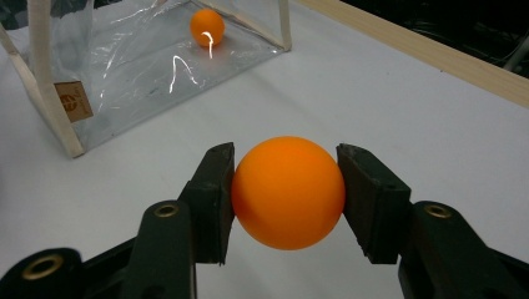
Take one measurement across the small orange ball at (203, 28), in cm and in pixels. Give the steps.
True size ≈ 3.9 cm
Endpoints: (190, 28), (223, 28)
Apparent size = 223 − 190 = 33 px
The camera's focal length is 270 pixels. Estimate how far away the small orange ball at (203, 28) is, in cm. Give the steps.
Depth = focal length × true size ÷ apparent size = 270 × 3.9 ÷ 33 = 31.9 cm
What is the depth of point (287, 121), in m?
0.247
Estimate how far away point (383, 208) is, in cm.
7.1
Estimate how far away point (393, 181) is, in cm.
7.3
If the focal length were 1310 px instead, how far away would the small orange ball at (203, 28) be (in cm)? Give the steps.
Depth = focal length × true size ÷ apparent size = 1310 × 3.9 ÷ 33 = 154.8 cm
